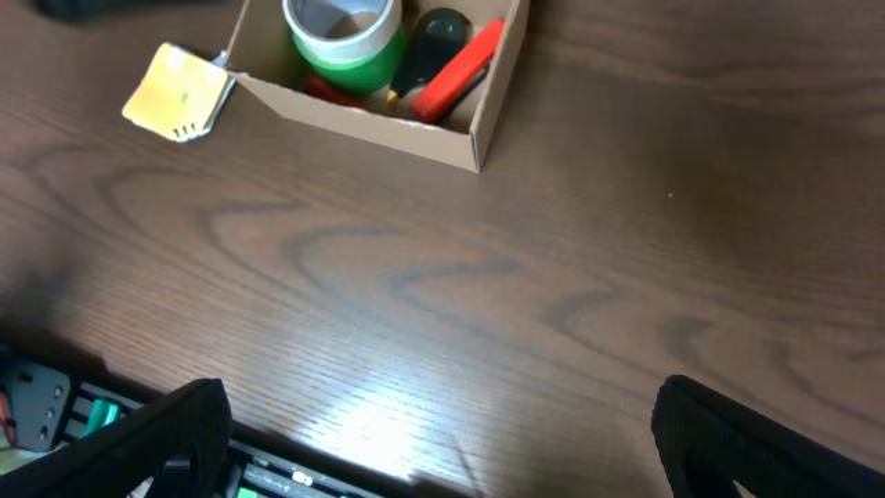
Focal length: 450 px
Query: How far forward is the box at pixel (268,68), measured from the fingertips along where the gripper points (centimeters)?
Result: 31.6cm ahead.
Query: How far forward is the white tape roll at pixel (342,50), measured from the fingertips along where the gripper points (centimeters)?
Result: 27.5cm ahead.
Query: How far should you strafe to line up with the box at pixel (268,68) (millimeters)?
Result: Best guess: 140mm to the left.
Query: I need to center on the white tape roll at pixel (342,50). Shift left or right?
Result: Hmm, left.
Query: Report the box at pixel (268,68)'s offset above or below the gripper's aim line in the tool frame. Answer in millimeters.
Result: It's 53mm up.
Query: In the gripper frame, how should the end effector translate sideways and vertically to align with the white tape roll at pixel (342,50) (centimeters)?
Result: Move 7.0cm to the left and 6.6cm up.
